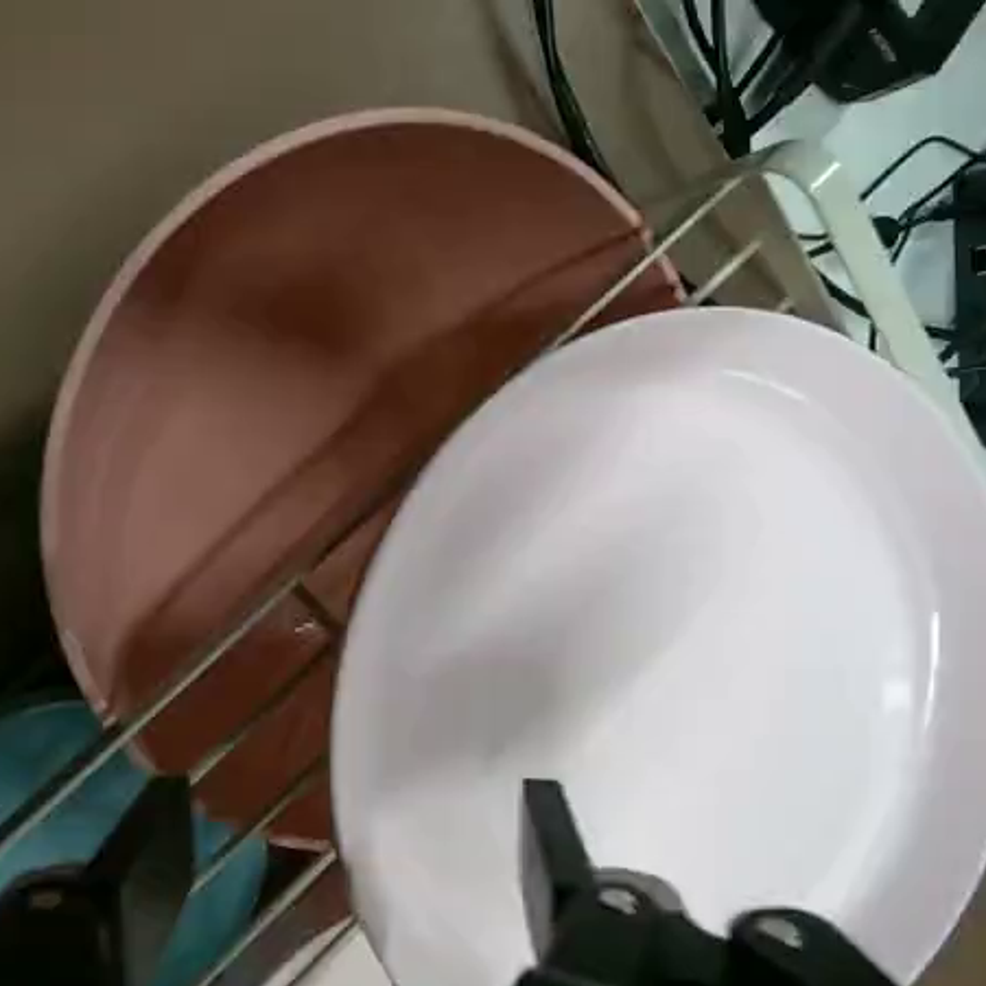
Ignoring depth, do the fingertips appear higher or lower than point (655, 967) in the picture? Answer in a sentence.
In the picture, the fingertips appear higher than point (655, 967).
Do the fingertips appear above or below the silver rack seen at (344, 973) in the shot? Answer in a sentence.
In the shot, the fingertips are above the silver rack seen at (344, 973).
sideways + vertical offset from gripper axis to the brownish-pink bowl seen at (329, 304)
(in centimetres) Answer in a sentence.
The sideways and vertical offset from the gripper's axis to the brownish-pink bowl seen at (329, 304) is 2.0 cm to the left and 11.3 cm up.
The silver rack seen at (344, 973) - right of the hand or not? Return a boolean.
False
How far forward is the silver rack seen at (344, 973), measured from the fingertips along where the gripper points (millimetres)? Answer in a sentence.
Along the gripper's pointing direction, the silver rack seen at (344, 973) lies ahead of the fingertips by 188 mm.
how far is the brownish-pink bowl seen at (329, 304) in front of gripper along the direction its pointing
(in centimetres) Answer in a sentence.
The approach-axis offset between the TCP and the brownish-pink bowl seen at (329, 304) is 15.4 cm.
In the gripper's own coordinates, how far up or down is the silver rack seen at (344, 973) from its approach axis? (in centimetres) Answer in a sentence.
The TCP, moving up or down in the gripper frame to center on the silver rack seen at (344, 973), needs to go 16.3 cm down.
